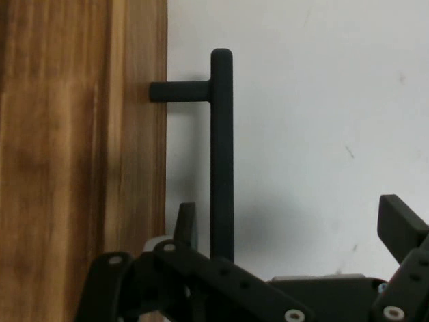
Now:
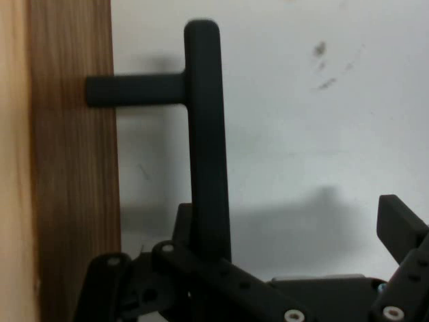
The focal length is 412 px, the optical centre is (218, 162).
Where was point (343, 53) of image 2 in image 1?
out of view
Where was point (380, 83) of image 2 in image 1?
out of view
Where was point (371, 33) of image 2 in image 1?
out of view
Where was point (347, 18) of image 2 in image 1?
out of view
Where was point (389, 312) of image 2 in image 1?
on the gripper
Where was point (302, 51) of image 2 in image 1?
out of view
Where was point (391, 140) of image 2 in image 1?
out of view
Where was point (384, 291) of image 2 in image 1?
on the gripper
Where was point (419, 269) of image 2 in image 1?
on the gripper
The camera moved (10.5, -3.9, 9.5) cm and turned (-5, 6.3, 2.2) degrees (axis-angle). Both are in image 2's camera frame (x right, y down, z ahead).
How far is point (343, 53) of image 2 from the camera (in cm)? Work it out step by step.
In image 1: out of view, so can't triangulate
Estimated depth: about 23.2 cm
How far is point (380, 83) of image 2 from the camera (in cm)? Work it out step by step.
In image 1: out of view, so can't triangulate
Estimated depth: about 23.2 cm
